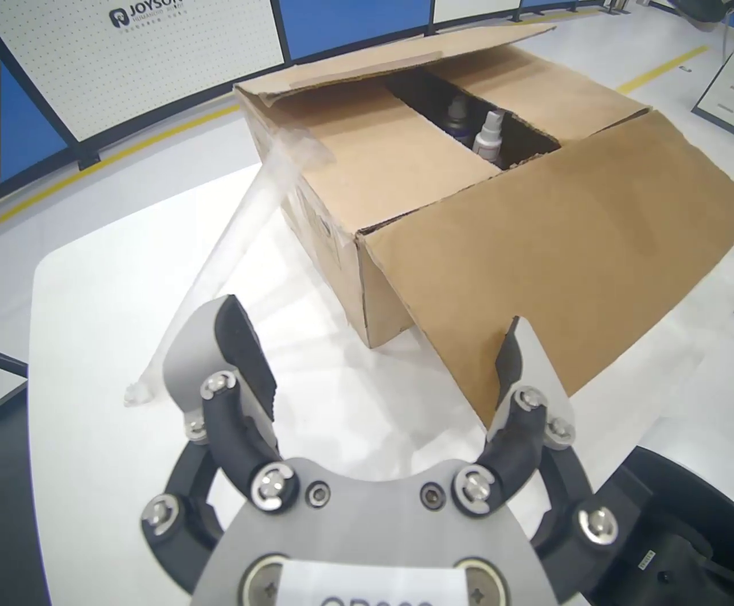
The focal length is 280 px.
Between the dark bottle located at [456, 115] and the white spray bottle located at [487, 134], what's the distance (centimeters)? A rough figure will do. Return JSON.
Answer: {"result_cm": 8}
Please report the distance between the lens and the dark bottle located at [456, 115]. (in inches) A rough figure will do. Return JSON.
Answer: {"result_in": 12}
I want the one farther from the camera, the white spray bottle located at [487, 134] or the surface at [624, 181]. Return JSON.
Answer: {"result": "white spray bottle located at [487, 134]"}
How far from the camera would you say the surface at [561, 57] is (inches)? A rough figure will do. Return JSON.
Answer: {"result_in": 80}
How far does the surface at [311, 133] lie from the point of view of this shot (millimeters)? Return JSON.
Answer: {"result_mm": 204}
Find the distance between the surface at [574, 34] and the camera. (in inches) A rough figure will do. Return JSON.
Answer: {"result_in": 88}
